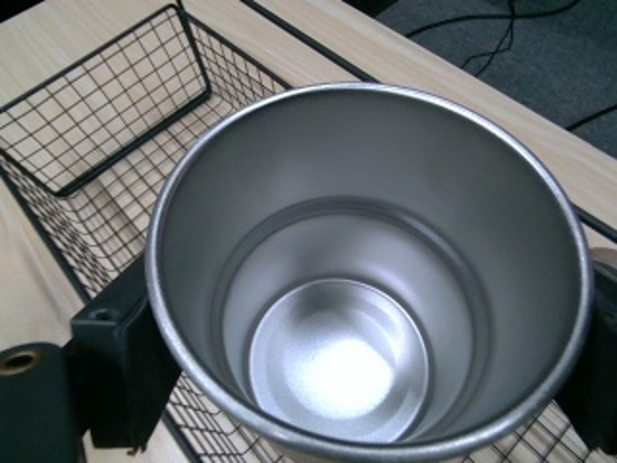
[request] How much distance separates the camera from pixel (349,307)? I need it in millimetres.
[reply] 123 mm, roughly.
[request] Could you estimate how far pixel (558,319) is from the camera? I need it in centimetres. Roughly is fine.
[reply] Close to 7 cm.
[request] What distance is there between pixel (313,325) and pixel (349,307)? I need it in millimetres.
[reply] Just about 12 mm.
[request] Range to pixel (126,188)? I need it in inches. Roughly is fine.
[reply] Roughly 12 in.
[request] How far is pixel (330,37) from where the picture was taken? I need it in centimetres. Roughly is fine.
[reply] Roughly 36 cm.
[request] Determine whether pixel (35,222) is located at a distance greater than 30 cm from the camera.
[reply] nope
